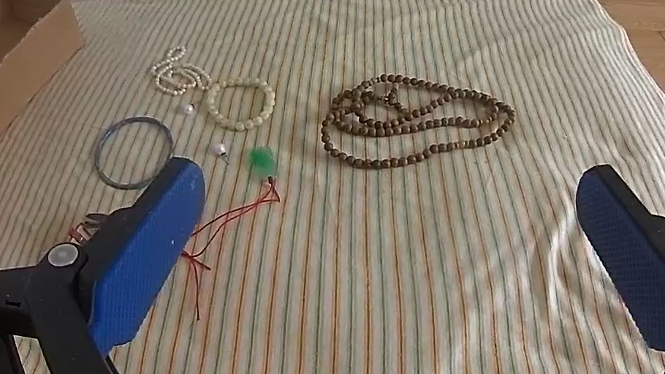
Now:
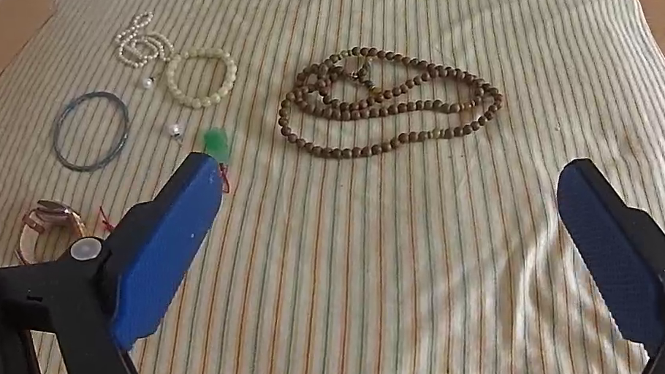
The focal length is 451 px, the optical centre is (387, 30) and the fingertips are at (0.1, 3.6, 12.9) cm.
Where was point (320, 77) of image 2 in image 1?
[354, 101]
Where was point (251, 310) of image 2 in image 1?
[310, 303]
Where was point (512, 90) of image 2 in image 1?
[522, 107]
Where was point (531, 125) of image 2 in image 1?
[541, 134]
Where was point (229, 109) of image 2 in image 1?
[271, 130]
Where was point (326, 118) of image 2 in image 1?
[362, 136]
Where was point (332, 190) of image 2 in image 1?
[375, 195]
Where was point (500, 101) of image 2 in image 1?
[513, 116]
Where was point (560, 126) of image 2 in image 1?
[567, 135]
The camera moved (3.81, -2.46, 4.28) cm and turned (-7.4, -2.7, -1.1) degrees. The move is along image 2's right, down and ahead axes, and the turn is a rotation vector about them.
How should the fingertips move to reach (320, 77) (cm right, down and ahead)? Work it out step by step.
In image 1: (354, 101)
Lens distortion: small
With the camera's turn undone = (354, 101) rotated by (7.4, 2.7, 1.1) degrees = (375, 42)
Shift in x = 375 - 320 = 55 px
Pixels from centre = 375 - 387 = -12 px
Depth = (focal length · move right - pixels from centre · move ahead) / shift = (451 · 3.81 - (-12) · 4.28) / 55 = (1718.31 - (-51.36)) / 55 = 1769.67 / 55 = 32.2 cm
Right of the camera = (x - centre x) · depth / focal length = (320 - 387) · 32.2 / 451 = -4.8 cm
Down from the camera = (y - centre y) · depth / focal length = (77 - 30) · 32.2 / 451 = 3.4 cm
Offset = (right, down, depth) - fingertips = (-4.8, 3.4, 32.2) - (0.1, 3.6, 12.9) = (-4.9, -0.2, 19.3) cm
Would the fingertips close on that exact spot? no
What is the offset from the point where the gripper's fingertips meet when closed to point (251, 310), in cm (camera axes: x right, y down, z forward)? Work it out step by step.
In image 1: (310, 303)
Lens distortion: too large to triangulate
Depth by eye ≈ 20.6 cm
Right of the camera ≈ -7.6 cm
Down from the camera ≈ 15.5 cm
Offset = (right, down, depth) - fingertips = (-7.6, 15.5, 20.6) - (0.1, 3.6, 12.9) = (-7.7, 11.9, 7.7) cm
Would the fingertips close on that exact spot? no
